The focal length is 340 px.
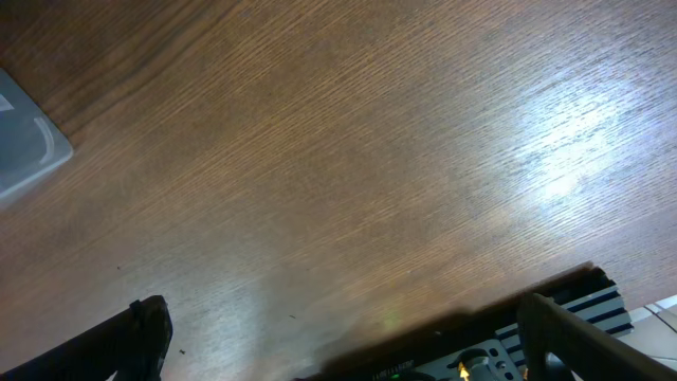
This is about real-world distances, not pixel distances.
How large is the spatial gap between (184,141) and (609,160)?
315 millimetres

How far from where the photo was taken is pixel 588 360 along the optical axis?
2.70 inches

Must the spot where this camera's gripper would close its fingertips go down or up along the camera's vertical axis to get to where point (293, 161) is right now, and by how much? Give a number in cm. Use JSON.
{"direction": "up", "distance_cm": 5.6}

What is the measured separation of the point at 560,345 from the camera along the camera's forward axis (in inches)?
3.04

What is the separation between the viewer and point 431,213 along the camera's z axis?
0.274 m

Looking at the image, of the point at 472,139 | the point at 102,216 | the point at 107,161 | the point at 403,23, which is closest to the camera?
the point at 403,23

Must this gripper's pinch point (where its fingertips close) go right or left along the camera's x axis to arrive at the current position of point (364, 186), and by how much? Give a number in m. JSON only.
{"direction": "right", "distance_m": 0.023}

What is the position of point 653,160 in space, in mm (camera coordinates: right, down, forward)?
(230, -21, 246)

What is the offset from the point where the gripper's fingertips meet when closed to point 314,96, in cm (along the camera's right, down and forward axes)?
(-1.4, -9.9, 14.5)

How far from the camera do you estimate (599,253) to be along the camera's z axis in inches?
11.06

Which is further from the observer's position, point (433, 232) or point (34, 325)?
point (34, 325)

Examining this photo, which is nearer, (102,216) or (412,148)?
(412,148)

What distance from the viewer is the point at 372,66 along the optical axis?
0.230 m

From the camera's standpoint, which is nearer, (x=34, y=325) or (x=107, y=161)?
(x=107, y=161)

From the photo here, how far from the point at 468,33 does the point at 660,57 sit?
12.4 cm

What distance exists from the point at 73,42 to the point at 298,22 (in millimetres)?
157

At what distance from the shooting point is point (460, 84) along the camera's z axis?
232 millimetres

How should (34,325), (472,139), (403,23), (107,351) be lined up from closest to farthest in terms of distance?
(107,351)
(403,23)
(472,139)
(34,325)

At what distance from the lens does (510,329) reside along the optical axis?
294 millimetres

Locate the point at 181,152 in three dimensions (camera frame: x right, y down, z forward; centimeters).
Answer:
(-11.9, -2.8, 26.4)

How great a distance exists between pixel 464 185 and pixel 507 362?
169 millimetres

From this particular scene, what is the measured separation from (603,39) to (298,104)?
20.1cm

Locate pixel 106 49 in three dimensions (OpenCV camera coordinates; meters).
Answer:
(-0.158, -0.097, 0.234)

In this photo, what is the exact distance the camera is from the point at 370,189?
268mm

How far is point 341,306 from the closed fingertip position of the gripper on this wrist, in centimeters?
23.7

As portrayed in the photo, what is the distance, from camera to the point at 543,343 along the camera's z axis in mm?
83

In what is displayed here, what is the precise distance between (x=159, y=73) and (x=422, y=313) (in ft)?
0.967
